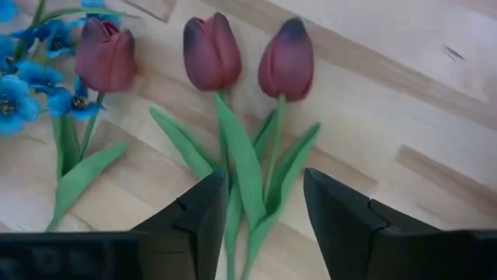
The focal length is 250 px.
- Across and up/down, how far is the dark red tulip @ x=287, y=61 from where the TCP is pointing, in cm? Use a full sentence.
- Centering the claw on the dark red tulip @ x=287, y=61 means moving it 1.2 cm to the right and 4.6 cm up.
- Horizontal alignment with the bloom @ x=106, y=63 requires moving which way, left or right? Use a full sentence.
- Aligning the TCP with the bloom @ x=106, y=63 requires a shift to the left.
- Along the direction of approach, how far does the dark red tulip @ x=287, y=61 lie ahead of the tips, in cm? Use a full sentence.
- The approach depth from the fingertips to the dark red tulip @ x=287, y=61 is about 5.5 cm.
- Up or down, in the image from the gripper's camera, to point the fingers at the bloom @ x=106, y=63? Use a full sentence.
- Judging by the wrist camera, the tool tip reaches alignment with the bloom @ x=106, y=63 by moving up.
